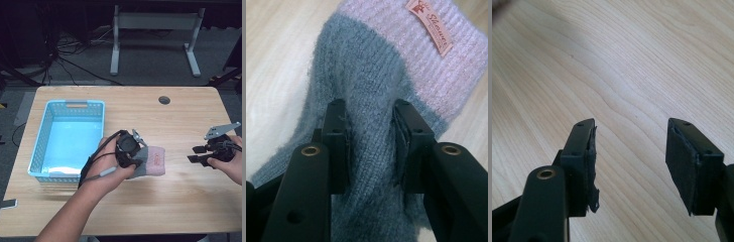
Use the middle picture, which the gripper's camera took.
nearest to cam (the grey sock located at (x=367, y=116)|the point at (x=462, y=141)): the grey sock located at (x=367, y=116)
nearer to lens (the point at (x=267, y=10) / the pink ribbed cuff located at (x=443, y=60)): the pink ribbed cuff located at (x=443, y=60)
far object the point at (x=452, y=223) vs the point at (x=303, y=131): the point at (x=303, y=131)
